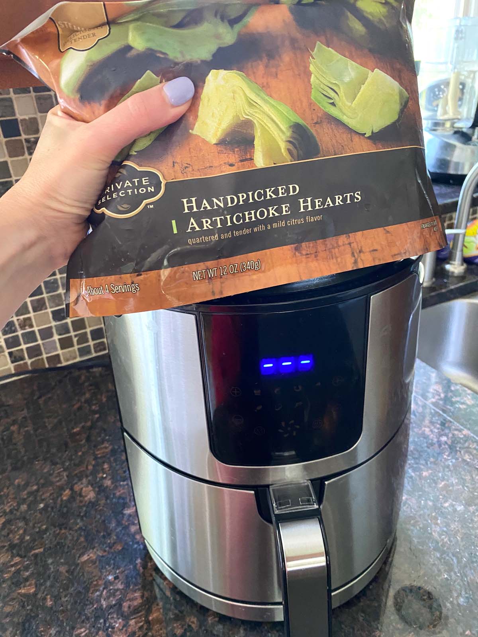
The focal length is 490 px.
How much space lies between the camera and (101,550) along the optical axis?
59cm

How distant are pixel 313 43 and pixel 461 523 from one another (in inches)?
21.6

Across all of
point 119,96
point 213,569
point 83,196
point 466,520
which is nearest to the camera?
point 119,96

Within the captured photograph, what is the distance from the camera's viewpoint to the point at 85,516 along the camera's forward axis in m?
0.64

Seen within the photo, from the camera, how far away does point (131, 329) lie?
416 mm

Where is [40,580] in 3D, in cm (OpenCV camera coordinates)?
(-23, 30, 56)

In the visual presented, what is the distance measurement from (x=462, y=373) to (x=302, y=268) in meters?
0.97

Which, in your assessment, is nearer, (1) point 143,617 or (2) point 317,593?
(2) point 317,593

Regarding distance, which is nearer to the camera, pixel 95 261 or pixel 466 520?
pixel 95 261

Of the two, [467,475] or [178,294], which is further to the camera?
[467,475]

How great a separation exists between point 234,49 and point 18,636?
1.91 feet

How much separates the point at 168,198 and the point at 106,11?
5.3 inches

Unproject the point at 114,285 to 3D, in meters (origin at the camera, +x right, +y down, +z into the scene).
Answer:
(-0.09, -0.02, 0.35)

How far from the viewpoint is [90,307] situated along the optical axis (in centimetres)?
36

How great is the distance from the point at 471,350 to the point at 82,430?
0.89 metres

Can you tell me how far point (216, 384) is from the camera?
40 cm

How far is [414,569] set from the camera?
0.55 m

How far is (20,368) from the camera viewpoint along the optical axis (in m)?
0.90

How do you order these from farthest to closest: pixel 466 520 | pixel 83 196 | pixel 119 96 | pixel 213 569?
pixel 466 520 > pixel 213 569 > pixel 83 196 > pixel 119 96

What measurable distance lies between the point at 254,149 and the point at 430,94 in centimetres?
120

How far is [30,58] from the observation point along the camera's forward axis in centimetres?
35

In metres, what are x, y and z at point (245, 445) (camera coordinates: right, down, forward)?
(0.01, 0.11, 0.42)

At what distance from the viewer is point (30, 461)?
28.7 inches
